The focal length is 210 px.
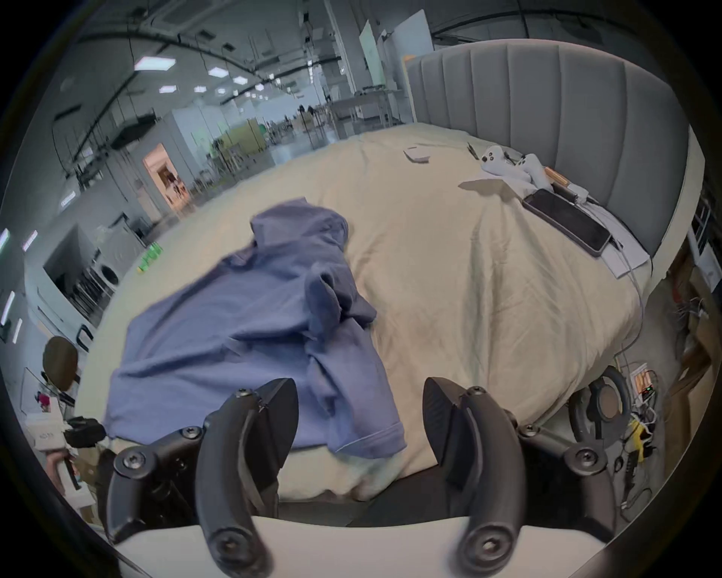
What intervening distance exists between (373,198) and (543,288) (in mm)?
317

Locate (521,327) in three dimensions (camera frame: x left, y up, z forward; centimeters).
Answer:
(-15.5, -3.7, 16.7)

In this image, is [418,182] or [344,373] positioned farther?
[418,182]

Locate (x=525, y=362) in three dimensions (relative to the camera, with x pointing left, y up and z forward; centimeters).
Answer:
(-14.7, -6.6, 14.7)

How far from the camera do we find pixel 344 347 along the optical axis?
17.9 centimetres

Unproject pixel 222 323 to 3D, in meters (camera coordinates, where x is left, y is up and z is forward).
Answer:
(0.200, -0.049, 0.265)

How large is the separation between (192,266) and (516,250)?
64.7 cm

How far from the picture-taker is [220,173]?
4.737 metres

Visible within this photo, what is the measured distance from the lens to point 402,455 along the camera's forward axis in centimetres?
13.2

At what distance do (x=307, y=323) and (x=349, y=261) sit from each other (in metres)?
0.112

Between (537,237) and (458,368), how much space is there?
222 millimetres

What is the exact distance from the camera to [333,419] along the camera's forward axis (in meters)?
0.158

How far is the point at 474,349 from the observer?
0.170 meters

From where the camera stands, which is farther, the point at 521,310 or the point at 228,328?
the point at 228,328

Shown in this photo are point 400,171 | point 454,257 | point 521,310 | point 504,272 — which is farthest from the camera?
point 400,171

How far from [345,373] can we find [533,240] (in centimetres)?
28.9

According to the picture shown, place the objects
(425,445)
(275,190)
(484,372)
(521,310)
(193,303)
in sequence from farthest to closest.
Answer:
1. (275,190)
2. (193,303)
3. (521,310)
4. (484,372)
5. (425,445)

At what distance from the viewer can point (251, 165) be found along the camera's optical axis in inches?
168.65

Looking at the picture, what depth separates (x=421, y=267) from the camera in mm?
246

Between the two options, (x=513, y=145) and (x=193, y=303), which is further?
(x=513, y=145)

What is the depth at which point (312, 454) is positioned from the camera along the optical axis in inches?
5.68

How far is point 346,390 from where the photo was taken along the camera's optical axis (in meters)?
0.153

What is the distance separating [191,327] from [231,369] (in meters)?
0.142
